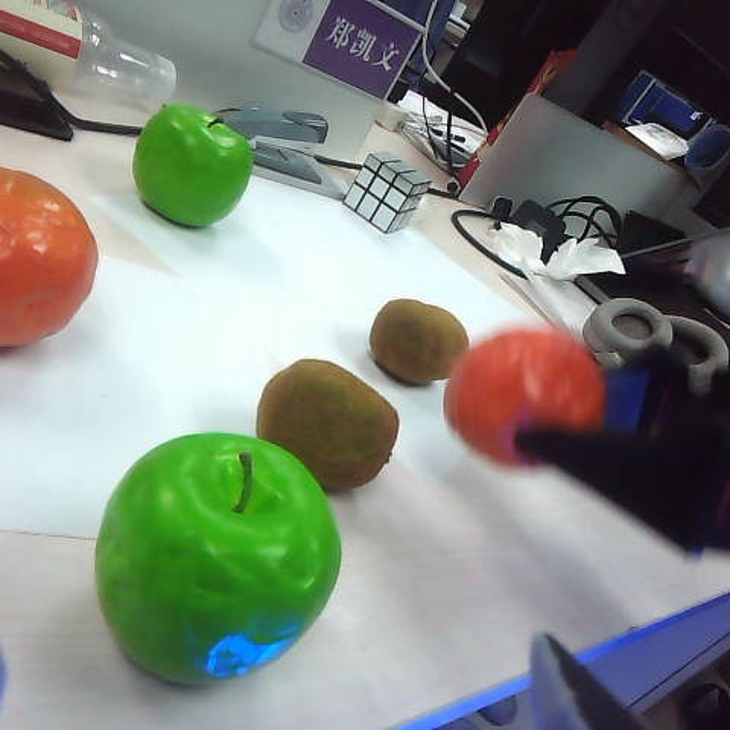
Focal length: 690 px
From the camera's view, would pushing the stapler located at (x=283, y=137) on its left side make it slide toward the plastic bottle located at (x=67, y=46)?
No
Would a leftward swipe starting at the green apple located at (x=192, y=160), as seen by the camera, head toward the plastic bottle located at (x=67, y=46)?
Yes
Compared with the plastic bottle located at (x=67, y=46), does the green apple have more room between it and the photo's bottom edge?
No
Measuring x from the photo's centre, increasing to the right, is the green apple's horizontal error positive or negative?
Negative
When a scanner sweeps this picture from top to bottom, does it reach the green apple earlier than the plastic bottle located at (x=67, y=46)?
No
